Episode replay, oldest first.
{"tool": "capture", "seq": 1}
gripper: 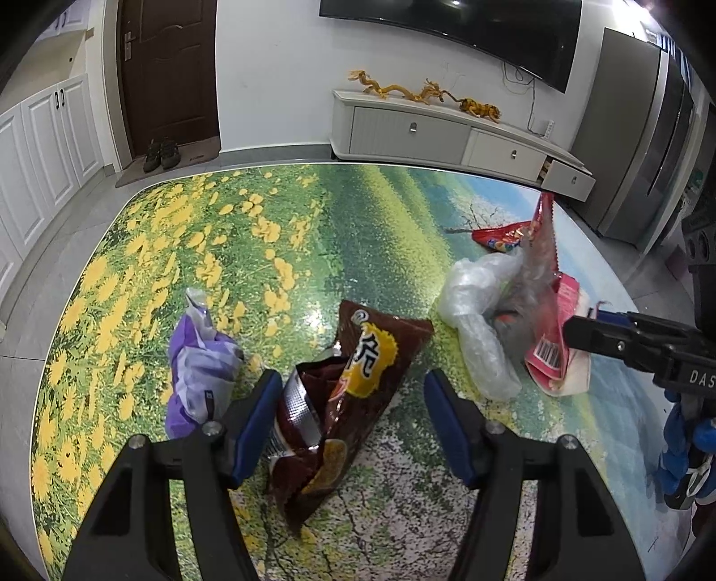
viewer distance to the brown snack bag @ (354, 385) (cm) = 9
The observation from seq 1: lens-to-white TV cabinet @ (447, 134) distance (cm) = 107
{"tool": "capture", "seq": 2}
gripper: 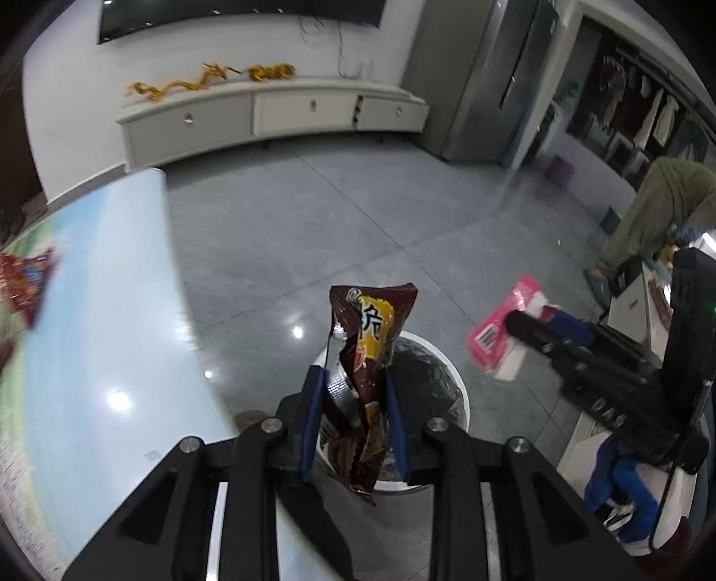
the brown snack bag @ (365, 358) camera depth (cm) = 11
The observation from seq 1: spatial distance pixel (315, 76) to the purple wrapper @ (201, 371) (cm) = 145
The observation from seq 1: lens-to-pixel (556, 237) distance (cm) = 25
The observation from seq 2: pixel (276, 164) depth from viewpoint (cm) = 120
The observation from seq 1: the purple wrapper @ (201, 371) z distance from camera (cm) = 9
